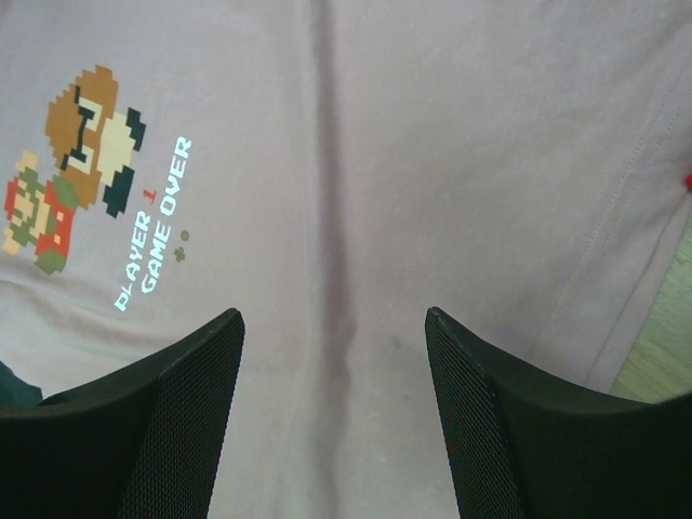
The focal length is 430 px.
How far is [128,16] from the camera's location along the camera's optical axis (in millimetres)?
304

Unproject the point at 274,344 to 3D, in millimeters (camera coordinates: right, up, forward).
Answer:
(-47, -52, 267)

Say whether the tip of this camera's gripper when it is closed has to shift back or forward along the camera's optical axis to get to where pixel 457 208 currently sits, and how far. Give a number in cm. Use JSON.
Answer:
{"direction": "forward", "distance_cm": 6.7}

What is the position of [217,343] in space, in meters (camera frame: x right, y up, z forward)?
(-0.037, -0.023, 0.120)

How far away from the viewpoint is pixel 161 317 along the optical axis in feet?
1.01

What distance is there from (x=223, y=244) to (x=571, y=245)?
203mm

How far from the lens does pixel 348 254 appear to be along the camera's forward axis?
24.2cm

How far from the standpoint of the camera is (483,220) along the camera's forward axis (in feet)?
0.69

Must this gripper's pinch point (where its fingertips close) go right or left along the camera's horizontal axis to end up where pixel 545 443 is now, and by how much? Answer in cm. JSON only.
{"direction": "right", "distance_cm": 3.3}

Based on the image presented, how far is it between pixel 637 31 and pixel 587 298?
117mm

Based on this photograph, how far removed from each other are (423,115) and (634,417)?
20.0 centimetres

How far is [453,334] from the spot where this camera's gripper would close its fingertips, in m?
0.05

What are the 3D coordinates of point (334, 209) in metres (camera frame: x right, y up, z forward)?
(-0.008, 0.030, 0.244)

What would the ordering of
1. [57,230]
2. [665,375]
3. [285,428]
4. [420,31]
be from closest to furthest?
1. [665,375]
2. [420,31]
3. [285,428]
4. [57,230]

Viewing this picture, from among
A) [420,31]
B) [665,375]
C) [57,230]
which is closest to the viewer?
[665,375]

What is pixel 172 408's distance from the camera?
0.09 metres

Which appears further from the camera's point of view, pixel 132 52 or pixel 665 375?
pixel 132 52

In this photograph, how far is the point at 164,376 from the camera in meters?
0.09

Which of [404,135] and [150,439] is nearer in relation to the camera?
[150,439]

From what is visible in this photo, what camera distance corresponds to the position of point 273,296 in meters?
0.27

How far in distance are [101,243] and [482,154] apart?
290mm

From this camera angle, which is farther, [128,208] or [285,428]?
[128,208]

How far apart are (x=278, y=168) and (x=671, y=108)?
19.7 centimetres

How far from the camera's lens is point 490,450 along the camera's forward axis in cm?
8.2

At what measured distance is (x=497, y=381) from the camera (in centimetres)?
8.3

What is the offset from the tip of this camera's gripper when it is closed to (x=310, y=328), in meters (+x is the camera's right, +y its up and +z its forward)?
(-0.017, -0.020, 0.106)

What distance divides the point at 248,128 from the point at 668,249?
0.23 metres
